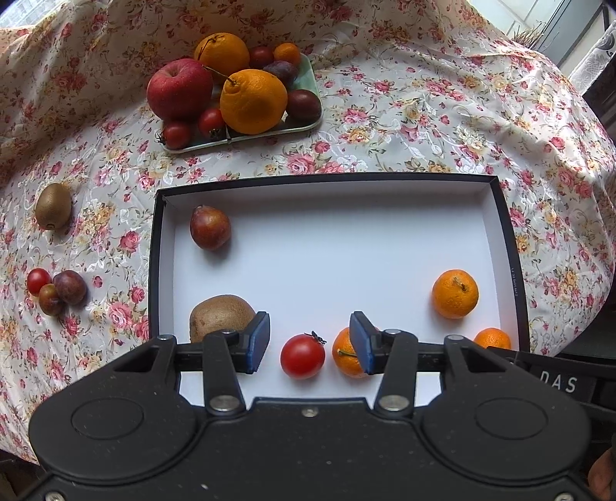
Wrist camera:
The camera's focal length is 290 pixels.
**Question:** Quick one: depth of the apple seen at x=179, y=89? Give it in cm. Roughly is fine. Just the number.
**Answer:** 24

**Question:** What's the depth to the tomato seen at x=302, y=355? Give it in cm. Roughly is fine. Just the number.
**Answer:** 21

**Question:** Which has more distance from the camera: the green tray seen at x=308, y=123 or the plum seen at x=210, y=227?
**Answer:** green tray

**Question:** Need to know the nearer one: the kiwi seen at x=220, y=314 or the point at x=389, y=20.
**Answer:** kiwi seen at x=220, y=314

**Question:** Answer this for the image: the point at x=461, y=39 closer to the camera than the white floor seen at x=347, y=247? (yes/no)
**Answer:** no

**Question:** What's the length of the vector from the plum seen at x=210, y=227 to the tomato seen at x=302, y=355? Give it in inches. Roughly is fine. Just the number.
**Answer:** 5

